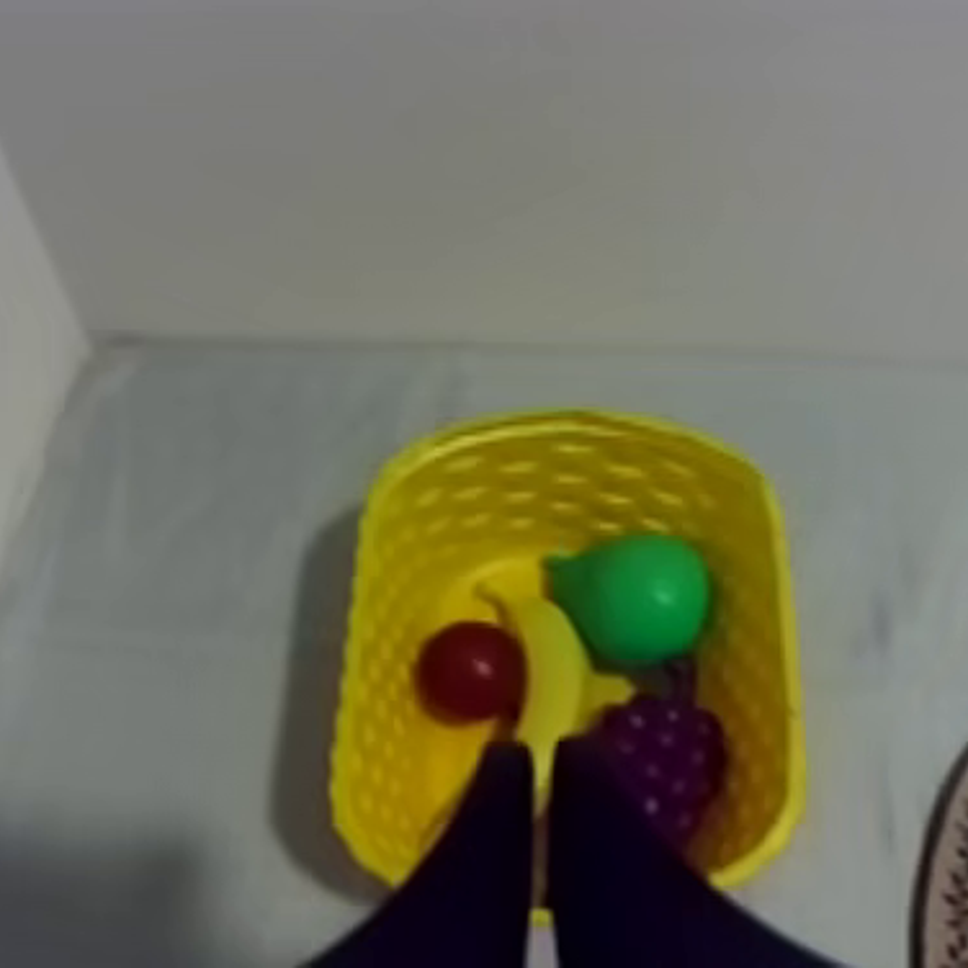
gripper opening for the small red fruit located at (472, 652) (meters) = 0.051
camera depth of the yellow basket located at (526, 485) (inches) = 19.6
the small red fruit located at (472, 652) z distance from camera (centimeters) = 46.9
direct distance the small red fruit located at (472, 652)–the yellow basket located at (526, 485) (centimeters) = 8.9
